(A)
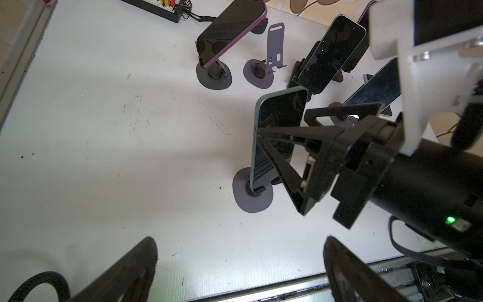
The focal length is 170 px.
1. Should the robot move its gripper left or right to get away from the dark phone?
left
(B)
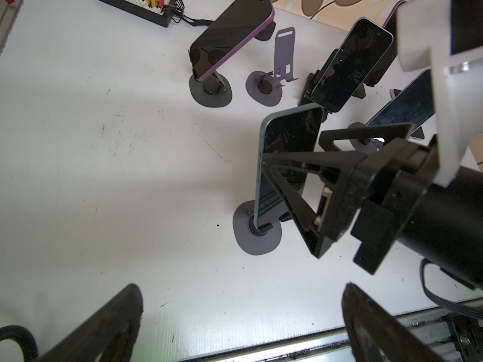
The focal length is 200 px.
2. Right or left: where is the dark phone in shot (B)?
right
